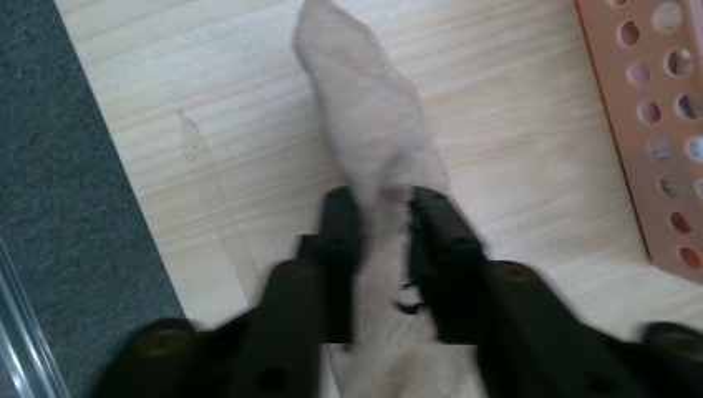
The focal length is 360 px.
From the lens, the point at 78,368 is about 79.7 centimetres away.
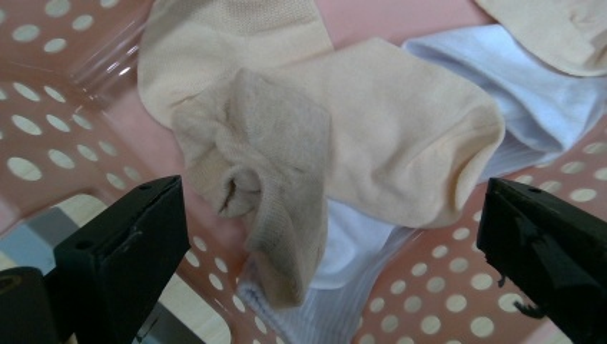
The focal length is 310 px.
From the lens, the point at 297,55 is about 15.8 centimetres away.
